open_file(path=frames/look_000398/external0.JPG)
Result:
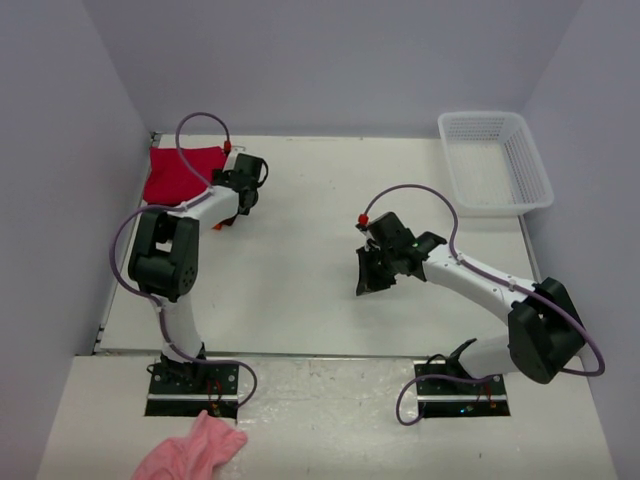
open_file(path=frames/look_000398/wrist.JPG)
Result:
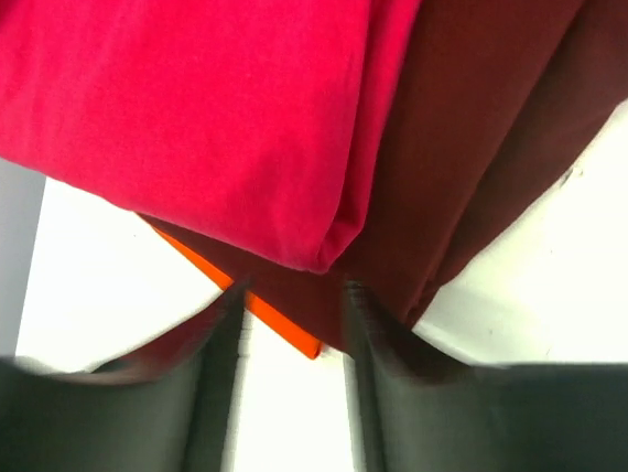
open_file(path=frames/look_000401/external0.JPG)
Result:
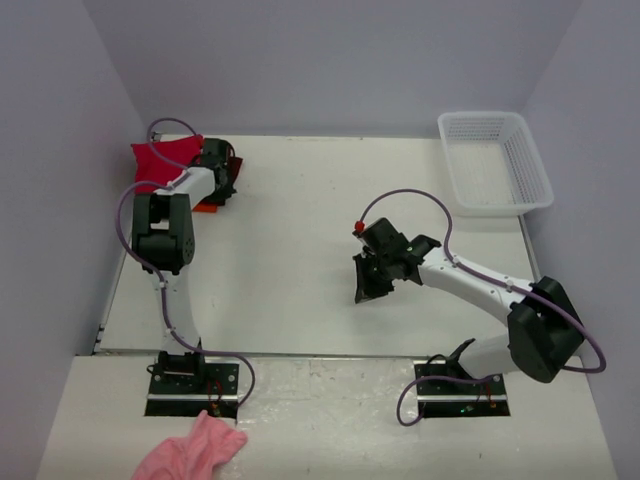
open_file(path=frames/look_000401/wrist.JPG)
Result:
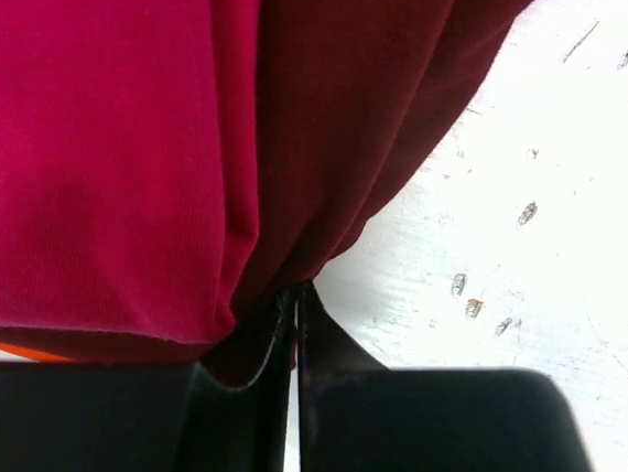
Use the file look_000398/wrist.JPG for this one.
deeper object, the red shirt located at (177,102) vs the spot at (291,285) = The spot at (291,285)
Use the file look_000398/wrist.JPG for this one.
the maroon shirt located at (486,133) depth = 0.139 meters
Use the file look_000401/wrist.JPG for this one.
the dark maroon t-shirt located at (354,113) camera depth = 0.119 meters
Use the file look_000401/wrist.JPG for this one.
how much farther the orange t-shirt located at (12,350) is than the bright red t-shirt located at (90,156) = 0.041 meters
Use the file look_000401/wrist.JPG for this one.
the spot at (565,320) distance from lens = 0.152 meters
